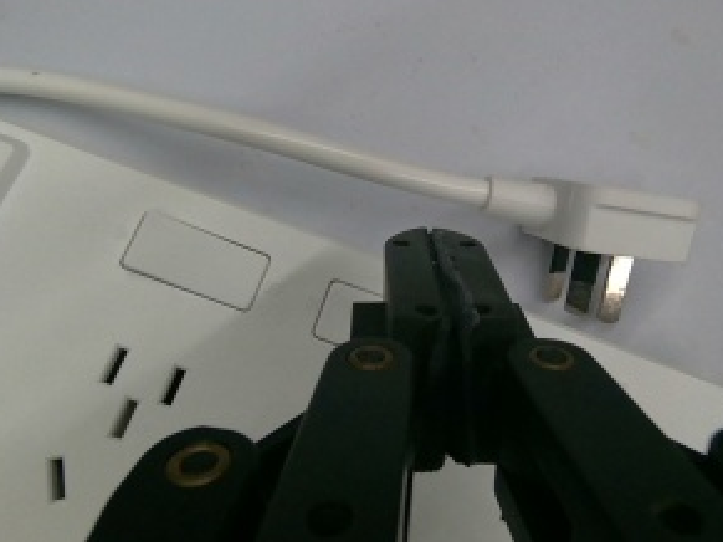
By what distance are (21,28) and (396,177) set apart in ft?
0.393

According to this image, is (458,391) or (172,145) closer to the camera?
(458,391)

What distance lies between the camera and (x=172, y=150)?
154 mm

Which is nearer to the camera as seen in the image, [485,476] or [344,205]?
[485,476]

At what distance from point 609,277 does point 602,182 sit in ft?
0.131

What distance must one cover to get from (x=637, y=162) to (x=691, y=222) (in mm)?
48

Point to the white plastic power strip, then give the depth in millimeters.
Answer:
(26, 384), 112 millimeters

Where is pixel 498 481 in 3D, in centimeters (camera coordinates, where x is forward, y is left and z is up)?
(7.9, -2.0, -3.1)

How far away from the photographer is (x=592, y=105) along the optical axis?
171 mm

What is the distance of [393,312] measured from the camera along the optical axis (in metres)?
0.081

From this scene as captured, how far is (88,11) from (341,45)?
0.075 meters

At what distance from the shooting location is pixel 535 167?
0.163m

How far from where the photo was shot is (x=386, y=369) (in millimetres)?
71

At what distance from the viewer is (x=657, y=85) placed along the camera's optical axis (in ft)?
0.580

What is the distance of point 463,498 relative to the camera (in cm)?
11.2

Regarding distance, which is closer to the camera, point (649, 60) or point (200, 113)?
point (200, 113)

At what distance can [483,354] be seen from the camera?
77 millimetres

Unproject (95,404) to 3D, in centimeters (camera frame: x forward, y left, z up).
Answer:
(11.2, 5.4, -2.7)
